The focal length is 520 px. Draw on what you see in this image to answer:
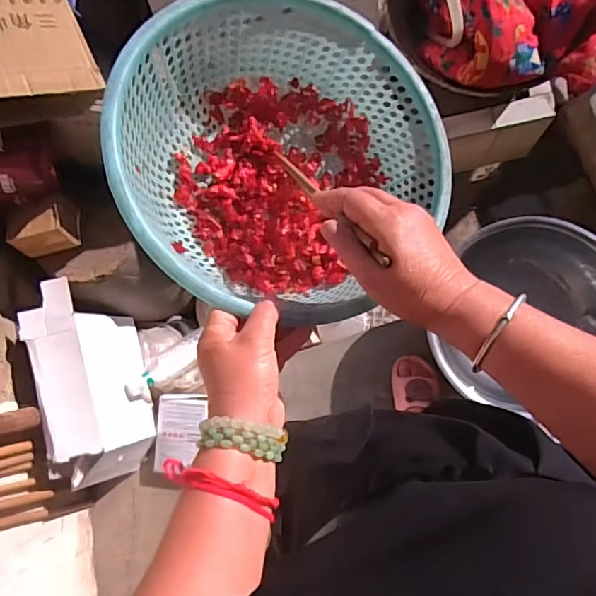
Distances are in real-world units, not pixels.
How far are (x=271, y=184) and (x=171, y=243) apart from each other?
12.3cm

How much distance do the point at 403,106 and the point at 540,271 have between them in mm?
835

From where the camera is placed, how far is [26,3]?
890 millimetres

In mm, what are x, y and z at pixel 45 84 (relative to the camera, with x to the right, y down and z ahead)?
(-396, -333, 845)

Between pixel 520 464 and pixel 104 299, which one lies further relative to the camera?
pixel 104 299

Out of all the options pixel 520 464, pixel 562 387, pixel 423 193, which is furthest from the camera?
pixel 423 193

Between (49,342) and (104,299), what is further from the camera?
(104,299)

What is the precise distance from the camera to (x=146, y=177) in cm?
47.2

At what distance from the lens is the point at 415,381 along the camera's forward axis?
1151 millimetres

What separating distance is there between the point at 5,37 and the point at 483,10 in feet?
2.85

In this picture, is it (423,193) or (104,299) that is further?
(104,299)

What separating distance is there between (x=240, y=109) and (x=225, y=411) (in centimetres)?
30.9

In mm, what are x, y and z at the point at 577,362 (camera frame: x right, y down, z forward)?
(165, 38, 301)

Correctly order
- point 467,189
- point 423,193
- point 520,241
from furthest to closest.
point 467,189 > point 520,241 > point 423,193

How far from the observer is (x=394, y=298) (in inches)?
14.11

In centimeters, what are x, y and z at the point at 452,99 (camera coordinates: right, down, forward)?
(36.7, -47.0, 126.0)

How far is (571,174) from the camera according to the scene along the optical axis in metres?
1.60

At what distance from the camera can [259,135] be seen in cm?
51.5

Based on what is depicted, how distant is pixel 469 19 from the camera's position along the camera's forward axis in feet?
3.60

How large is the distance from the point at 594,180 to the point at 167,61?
1.52 m

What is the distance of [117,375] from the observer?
1152 mm

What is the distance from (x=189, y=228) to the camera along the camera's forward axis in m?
0.50

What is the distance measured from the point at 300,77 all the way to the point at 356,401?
0.82 metres
